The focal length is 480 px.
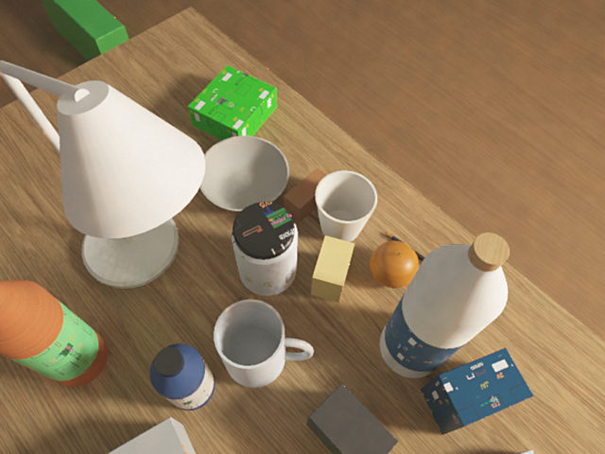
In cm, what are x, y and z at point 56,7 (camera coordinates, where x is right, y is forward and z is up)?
(-104.0, 203.2, 92.8)

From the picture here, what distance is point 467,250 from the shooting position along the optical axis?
42.8 cm

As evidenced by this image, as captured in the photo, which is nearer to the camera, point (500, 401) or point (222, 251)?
point (500, 401)

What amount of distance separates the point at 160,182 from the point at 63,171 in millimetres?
77

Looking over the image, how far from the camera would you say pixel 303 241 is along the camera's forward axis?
75.6 centimetres

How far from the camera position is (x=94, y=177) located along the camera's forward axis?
367mm

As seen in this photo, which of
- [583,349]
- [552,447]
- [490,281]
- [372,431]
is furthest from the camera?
[583,349]

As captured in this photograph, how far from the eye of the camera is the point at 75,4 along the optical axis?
1.990 m

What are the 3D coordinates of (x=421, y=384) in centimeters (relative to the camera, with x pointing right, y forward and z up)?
(16.1, 65.5, -21.4)

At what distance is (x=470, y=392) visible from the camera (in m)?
0.563

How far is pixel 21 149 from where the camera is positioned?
82.9 cm

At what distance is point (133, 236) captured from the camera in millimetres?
733

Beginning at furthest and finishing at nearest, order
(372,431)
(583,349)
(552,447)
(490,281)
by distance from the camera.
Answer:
1. (583,349)
2. (552,447)
3. (372,431)
4. (490,281)

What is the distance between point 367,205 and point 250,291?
218mm

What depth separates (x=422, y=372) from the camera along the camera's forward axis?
62.7 cm

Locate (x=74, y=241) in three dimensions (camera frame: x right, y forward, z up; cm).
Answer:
(-35.4, 74.7, -2.3)

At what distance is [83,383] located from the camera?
639mm

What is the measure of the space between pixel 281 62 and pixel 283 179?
1.599 meters

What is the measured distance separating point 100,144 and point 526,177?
75.13 inches

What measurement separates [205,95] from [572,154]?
5.727ft

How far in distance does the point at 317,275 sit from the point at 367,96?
5.352ft

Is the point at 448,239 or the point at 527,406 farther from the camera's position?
the point at 448,239
